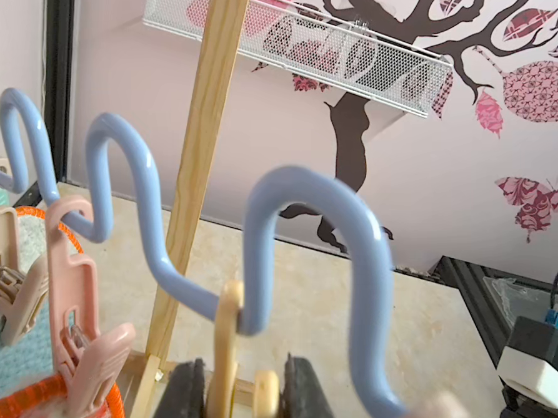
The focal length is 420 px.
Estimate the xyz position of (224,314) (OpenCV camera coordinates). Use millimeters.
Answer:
(-11, 19, 85)

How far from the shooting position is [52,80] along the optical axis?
646 millimetres

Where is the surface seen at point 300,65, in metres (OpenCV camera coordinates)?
(0.032, -0.217, 0.651)

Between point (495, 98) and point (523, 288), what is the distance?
13.81 inches

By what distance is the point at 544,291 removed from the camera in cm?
86.3

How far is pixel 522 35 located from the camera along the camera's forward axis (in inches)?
24.89

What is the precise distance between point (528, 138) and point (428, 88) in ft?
0.631

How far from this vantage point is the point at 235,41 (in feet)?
0.888

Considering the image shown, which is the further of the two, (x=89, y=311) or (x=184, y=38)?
(x=184, y=38)

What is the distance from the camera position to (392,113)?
2.294ft

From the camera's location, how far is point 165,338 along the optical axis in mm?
445

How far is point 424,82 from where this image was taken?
0.667 metres

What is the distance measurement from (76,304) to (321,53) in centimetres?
59.4

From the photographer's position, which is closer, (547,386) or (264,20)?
(547,386)

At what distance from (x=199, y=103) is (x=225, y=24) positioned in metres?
0.058

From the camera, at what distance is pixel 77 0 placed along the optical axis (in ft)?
1.977

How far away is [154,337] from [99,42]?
1.508 ft

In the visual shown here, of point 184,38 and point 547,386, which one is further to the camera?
point 184,38

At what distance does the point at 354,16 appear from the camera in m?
0.613

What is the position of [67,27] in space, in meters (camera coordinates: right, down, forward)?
(-0.336, -0.271, 0.605)

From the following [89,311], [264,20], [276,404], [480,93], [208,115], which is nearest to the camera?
[276,404]

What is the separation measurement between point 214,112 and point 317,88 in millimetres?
409

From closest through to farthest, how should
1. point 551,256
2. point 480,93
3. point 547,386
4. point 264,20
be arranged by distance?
point 547,386, point 264,20, point 480,93, point 551,256
